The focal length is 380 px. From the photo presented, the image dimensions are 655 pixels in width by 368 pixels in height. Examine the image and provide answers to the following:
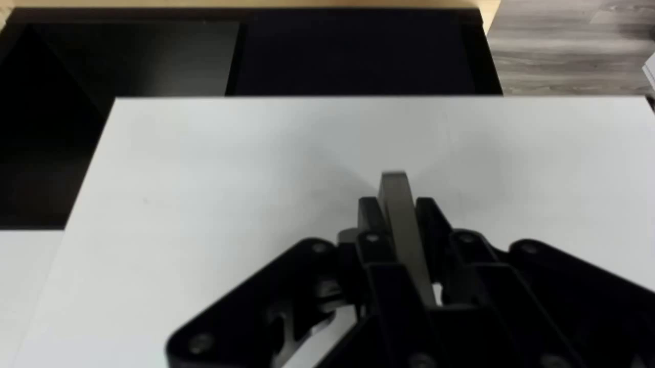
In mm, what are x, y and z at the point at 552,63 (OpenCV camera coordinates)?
(1132, -620, 1911)

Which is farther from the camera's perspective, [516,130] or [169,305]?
[516,130]

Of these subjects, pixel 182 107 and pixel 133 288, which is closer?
pixel 133 288

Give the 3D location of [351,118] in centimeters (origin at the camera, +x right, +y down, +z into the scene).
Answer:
(1.3, -4.1, 22.9)

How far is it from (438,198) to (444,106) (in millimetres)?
69

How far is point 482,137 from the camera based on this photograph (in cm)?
22.1

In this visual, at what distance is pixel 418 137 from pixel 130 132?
0.170m

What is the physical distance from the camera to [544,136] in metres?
0.221

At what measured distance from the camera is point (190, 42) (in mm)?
638

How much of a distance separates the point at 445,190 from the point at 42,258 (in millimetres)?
469

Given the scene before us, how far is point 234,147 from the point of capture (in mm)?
217

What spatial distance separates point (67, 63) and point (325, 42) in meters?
0.477

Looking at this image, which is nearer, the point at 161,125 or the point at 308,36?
the point at 161,125

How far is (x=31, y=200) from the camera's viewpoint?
0.598 metres

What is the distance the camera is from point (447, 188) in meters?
0.201

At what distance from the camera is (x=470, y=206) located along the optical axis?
0.195 metres

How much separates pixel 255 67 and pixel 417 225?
0.444 m

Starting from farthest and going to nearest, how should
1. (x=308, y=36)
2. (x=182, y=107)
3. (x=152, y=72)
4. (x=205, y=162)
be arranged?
(x=152, y=72), (x=308, y=36), (x=182, y=107), (x=205, y=162)

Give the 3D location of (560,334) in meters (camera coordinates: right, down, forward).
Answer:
(0.047, 0.031, 0.077)

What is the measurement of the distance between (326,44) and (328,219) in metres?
0.433

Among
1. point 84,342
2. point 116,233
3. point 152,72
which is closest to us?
point 84,342

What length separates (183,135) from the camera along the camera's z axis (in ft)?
0.726

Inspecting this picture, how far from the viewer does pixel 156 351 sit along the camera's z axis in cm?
15.6
